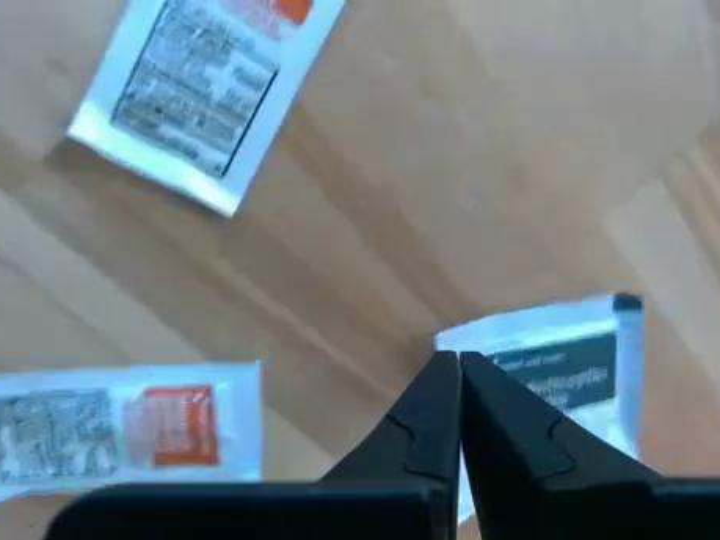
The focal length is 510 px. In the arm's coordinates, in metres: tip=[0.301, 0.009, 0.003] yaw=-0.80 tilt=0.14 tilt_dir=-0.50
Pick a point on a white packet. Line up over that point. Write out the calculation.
White packet: at (80, 430)
Going straight down, the gripper lands at: (446, 327)
Error right in the picture ≈ -0.090 m
Error up in the picture ≈ -0.020 m
Picture right, in the arm's axes = (cos(yaw), sin(yaw)) = (cos(-0.80), sin(-0.80)) = (0.697, -0.717)
Picture up, in the arm's axes = (-sin(yaw), cos(yaw)) = (0.717, 0.697)
Move = error right · picture right + error up · picture up = -0.090 · (0.697, -0.717) + (-0.020) · (0.717, 0.697) = (-0.077, 0.051) m
Goal = tip + move = (0.301, 0.009) + (-0.077, 0.051) = (0.224, 0.060) m
Distance to move = √((-0.077)² + 0.051²) = 0.092 m
Already lined up (within 0.02 m)? 0.092 ≥ 0.02, so no
